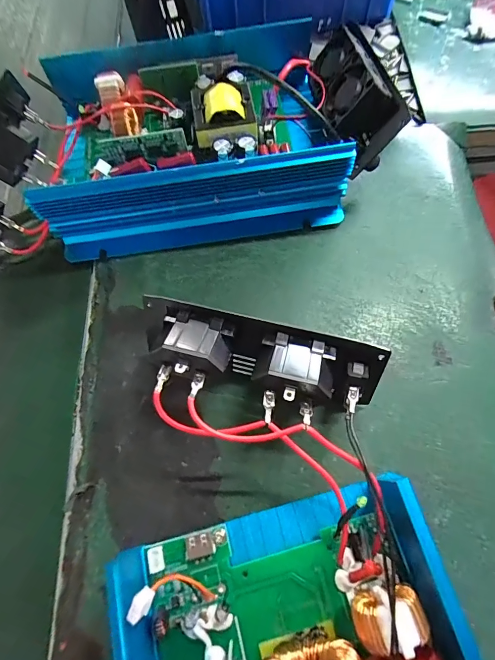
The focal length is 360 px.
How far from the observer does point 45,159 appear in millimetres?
270

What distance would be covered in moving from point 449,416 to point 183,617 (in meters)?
0.19

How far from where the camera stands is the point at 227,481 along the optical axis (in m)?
0.21

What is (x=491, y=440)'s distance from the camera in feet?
0.72

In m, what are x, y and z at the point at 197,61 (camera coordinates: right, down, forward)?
(-0.039, -0.213, 0.286)

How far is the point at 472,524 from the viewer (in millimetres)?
203

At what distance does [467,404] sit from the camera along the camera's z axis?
0.749ft

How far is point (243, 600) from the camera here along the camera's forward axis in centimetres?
17.9

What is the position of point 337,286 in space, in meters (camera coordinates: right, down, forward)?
(0.065, -0.031, 0.261)

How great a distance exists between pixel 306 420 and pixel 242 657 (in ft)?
0.38

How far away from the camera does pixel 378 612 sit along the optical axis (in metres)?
0.15

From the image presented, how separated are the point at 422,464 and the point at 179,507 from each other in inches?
5.73

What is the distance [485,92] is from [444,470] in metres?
0.34

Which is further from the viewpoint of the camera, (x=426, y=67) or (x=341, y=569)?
(x=426, y=67)

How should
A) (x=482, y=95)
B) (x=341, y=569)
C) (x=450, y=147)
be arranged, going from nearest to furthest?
(x=341, y=569), (x=450, y=147), (x=482, y=95)

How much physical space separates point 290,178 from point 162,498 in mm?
218

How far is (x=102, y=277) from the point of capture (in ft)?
0.88

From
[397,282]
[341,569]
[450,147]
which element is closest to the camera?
[341,569]

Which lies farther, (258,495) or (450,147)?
(450,147)

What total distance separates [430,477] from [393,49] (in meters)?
0.38

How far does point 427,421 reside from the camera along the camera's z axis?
225mm

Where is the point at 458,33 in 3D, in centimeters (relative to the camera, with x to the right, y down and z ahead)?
(20.0, -28.2, 34.3)
